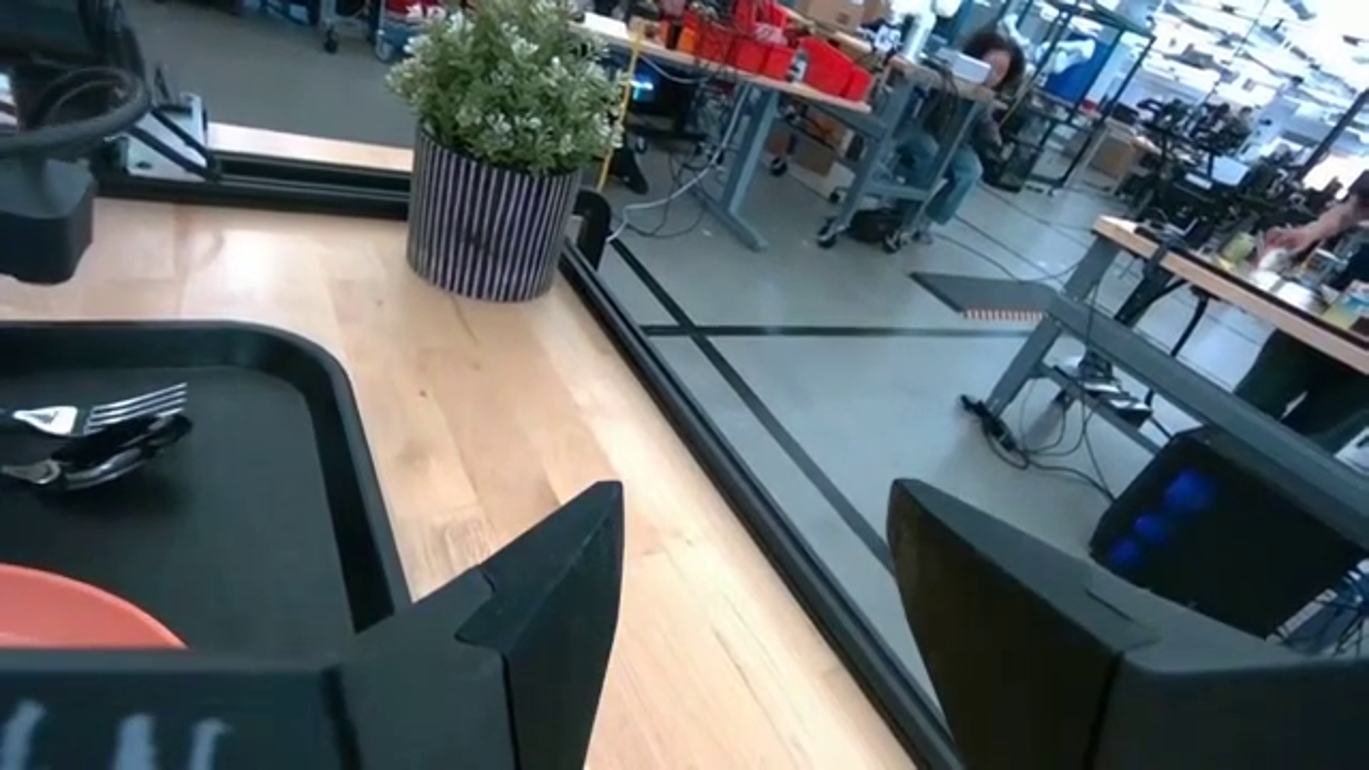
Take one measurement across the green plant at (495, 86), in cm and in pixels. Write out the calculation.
Physical span ≈ 17.2 cm
Opposite edges: (392, 86), (621, 86)
Apparent span = 621 - 392 = 229 px
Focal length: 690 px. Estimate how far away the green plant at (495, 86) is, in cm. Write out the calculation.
Distance = focal length · physical span / apparent span = 690 · 17.2 / 229 = 51.8 cm
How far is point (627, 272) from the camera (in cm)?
290.7
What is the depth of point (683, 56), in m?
2.88
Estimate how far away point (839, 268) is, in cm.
373.6
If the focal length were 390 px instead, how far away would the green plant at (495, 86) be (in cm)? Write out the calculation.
Distance = focal length · physical span / apparent span = 390 · 17.2 / 229 = 29.3 cm
